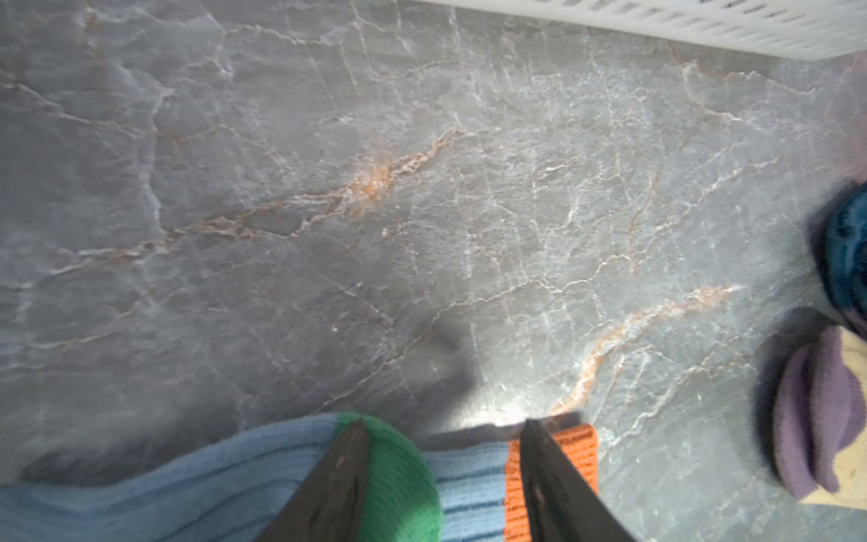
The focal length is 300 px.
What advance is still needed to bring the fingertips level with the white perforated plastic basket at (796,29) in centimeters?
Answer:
8.4cm.
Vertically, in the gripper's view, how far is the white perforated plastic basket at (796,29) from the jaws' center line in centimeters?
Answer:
11.3cm up.
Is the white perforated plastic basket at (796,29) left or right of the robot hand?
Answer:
Right.
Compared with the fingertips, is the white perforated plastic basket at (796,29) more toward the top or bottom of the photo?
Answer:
Top.
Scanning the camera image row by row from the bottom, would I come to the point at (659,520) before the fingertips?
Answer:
Yes.
